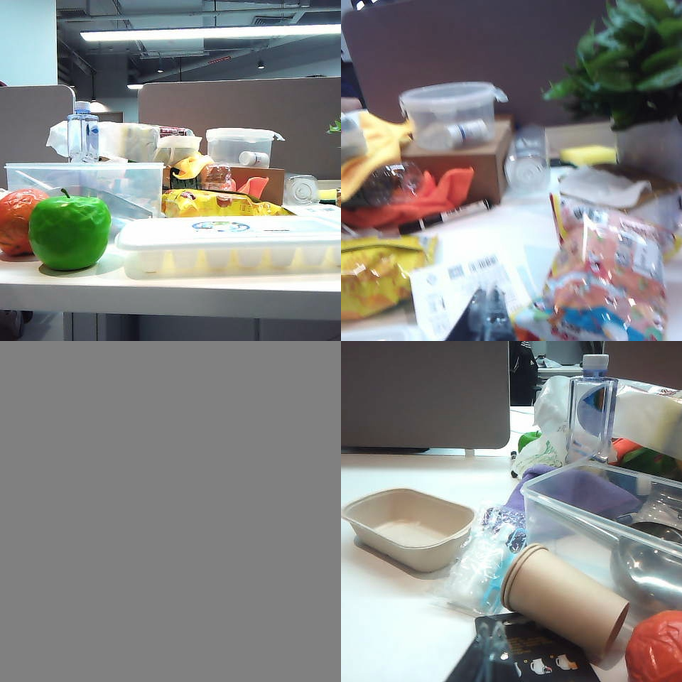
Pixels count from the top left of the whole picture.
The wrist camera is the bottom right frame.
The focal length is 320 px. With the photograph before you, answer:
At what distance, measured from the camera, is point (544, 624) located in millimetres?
289

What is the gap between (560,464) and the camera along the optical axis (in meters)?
0.504

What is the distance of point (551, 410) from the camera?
454 mm

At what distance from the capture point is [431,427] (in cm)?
77.5

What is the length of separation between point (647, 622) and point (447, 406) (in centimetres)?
65.2

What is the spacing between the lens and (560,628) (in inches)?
10.85

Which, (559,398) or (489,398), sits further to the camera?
(489,398)

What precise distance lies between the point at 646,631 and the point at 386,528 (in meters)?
0.389

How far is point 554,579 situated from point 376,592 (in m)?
0.208

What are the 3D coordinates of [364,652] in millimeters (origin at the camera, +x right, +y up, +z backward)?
(-130, -126, -294)

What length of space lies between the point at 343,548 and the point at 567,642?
32.7cm

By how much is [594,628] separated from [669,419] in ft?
0.954

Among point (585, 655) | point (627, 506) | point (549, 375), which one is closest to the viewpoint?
point (585, 655)

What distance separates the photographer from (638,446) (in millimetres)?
514

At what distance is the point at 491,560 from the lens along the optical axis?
359 mm

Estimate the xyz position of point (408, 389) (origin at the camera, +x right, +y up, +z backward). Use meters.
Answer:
(-0.229, 0.273, -0.737)

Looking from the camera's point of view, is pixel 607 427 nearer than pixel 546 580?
No

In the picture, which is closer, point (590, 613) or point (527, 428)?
point (590, 613)

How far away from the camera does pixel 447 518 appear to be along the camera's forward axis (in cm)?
46.3

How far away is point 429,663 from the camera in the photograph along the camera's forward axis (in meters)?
0.281

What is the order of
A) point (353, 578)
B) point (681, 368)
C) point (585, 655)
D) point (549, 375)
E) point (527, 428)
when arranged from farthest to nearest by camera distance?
point (549, 375)
point (527, 428)
point (681, 368)
point (353, 578)
point (585, 655)

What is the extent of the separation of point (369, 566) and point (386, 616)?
98 mm

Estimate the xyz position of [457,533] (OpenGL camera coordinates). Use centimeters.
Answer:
(-6.3, -2.6, -38.1)
